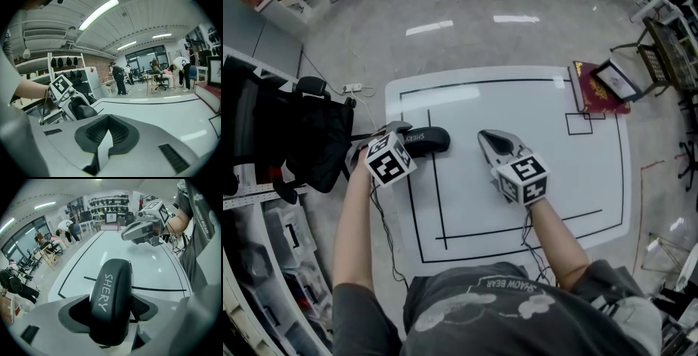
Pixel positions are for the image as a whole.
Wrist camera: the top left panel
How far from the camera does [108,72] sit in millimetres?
3886

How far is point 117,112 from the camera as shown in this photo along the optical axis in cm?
20.9

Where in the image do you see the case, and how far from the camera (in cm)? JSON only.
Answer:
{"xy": [83, 110], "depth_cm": 17.3}

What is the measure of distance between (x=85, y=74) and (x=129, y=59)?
4213 millimetres

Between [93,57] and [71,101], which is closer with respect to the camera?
[71,101]

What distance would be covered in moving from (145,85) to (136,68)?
85.90 inches

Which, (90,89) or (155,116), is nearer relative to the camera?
(155,116)

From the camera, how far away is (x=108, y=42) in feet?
7.94

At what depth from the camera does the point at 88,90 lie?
1.72 meters

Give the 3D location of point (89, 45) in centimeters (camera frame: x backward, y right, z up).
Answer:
(-224.2, -109.7, 230.2)

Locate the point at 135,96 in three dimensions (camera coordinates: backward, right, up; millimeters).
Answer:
(-1958, 992, -297)

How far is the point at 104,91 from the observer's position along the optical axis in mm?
2613

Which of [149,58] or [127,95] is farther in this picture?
[149,58]

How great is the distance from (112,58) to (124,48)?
1.42 meters

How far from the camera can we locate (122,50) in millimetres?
3835

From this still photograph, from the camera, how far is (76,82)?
1069 mm

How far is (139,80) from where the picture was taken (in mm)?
3936

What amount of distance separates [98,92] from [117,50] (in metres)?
3.78
